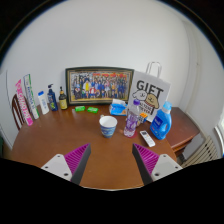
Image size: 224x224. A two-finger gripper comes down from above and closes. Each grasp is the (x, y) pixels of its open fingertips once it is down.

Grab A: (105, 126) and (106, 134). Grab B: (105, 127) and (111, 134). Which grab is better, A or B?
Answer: A

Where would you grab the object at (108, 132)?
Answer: [[99, 129], [116, 128]]

